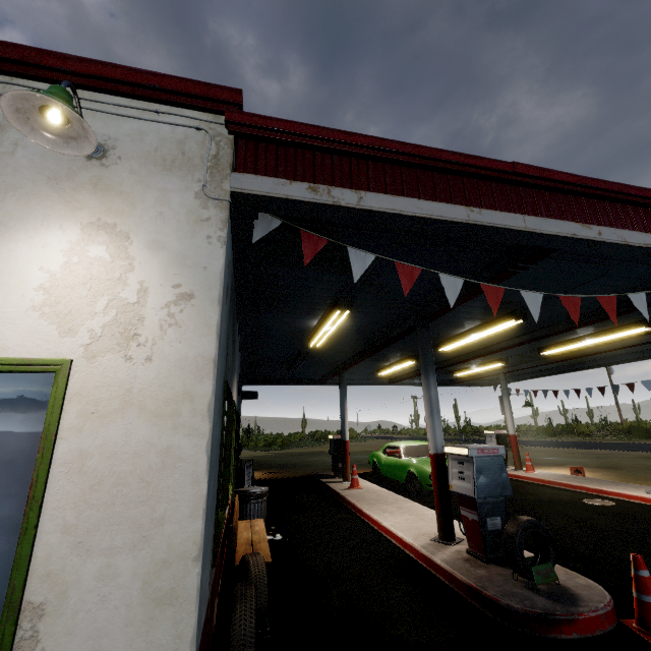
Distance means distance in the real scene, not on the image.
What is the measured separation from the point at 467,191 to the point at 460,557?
198 inches

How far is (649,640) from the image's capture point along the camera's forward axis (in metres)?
3.20

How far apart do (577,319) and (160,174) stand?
14.6ft

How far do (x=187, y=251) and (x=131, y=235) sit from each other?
1.35ft

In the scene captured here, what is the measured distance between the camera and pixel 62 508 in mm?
1882

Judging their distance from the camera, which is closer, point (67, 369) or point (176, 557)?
point (176, 557)

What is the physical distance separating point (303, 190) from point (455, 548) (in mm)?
5670

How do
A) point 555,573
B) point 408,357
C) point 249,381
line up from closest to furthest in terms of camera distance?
point 555,573 < point 408,357 < point 249,381

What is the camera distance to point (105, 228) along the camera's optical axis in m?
2.41

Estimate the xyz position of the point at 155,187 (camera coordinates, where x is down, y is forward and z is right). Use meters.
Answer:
(-1.10, 2.60, -1.36)

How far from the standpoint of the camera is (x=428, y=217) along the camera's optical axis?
316 cm

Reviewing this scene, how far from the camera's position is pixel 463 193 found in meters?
3.39

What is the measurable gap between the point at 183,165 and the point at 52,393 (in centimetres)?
196

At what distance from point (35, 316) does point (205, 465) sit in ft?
4.87

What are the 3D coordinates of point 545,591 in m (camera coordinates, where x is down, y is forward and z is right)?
(3.09, 3.78, 2.56)

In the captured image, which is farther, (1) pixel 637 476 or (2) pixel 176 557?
(1) pixel 637 476

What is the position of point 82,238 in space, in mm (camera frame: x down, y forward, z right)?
(-628, 2352, -1753)

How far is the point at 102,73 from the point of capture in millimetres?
2691

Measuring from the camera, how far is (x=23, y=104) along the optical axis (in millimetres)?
1940

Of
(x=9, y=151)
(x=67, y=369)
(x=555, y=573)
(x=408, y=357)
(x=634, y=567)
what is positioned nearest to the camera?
(x=67, y=369)

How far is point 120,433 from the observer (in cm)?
205

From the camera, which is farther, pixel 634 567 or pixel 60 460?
pixel 634 567

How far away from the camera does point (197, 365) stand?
2.28 metres
